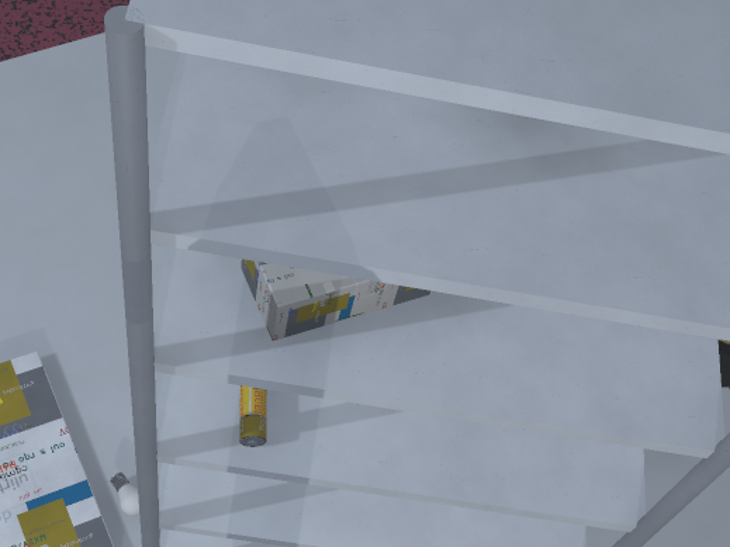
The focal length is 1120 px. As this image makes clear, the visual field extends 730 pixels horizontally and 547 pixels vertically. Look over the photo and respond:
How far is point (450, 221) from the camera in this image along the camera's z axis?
1.830ft

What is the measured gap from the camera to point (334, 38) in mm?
428

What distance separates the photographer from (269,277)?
634 millimetres

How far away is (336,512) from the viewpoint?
889 mm

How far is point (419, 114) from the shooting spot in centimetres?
59.2

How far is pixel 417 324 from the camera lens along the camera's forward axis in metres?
0.680

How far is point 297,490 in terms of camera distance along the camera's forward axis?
35.21 inches

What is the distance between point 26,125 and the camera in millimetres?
1228
